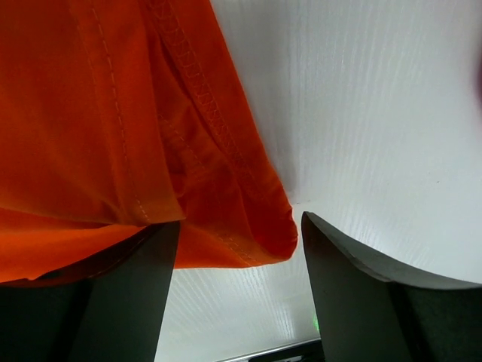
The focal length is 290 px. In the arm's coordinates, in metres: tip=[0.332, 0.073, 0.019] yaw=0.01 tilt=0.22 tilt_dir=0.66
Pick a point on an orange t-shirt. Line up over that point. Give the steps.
Orange t-shirt: at (128, 130)
Where the gripper would land: (239, 219)
Gap right in the picture ≈ -0.034 m
Gap up in the picture ≈ 0.069 m
Picture right, in the arm's axes = (cos(yaw), sin(yaw)) = (cos(0.01), sin(0.01)) = (1.000, 0.010)
Picture up, in the arm's axes = (-sin(yaw), cos(yaw)) = (-0.010, 1.000)
Move = gap right × picture right + gap up × picture up = -0.034 × (1.000, 0.010) + 0.069 × (-0.010, 1.000) = (-0.035, 0.069) m
New position = tip + move = (0.332, 0.073) + (-0.035, 0.069) = (0.297, 0.142) m
Length of the move = √((-0.035)² + 0.069²) = 0.077 m
Lined up before the move (within 0.02 m)? 0.077 ≥ 0.02, so no
